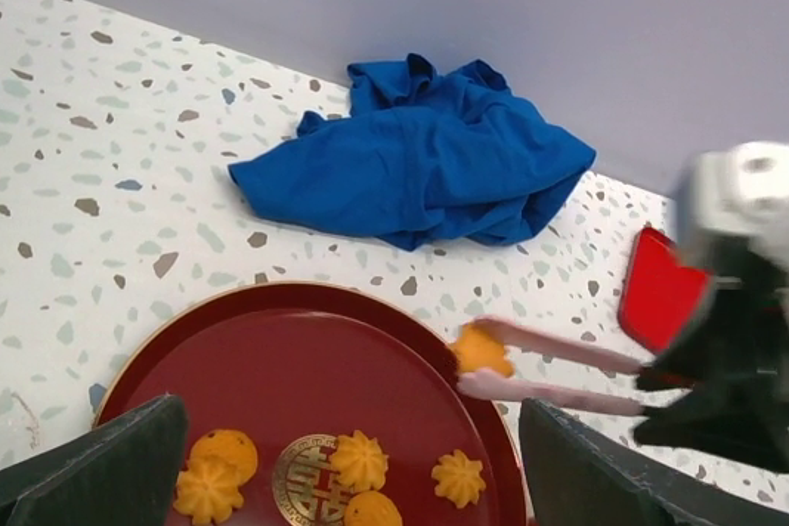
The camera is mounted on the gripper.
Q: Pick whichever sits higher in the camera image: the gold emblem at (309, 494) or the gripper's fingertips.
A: the gripper's fingertips
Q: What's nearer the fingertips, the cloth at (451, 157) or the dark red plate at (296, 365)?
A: dark red plate
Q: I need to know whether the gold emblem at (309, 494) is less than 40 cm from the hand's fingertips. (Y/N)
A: Y
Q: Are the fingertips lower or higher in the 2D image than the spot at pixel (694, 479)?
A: higher
